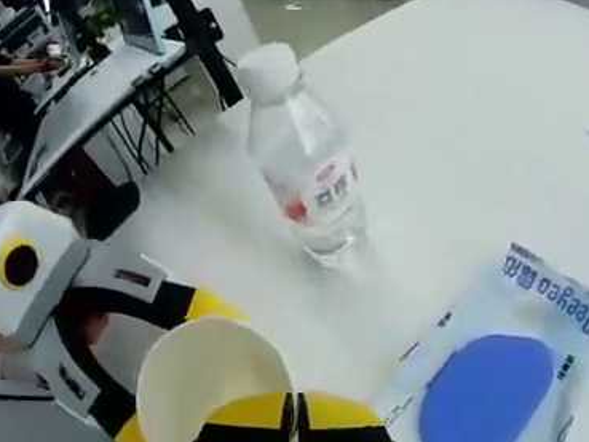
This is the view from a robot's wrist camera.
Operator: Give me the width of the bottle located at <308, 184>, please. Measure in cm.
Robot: about 5.5cm
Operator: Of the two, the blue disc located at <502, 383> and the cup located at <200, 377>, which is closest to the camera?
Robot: the cup
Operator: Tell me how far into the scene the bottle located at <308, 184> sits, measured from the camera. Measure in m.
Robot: about 0.193m
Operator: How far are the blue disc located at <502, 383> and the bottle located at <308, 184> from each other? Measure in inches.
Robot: about 7.0in
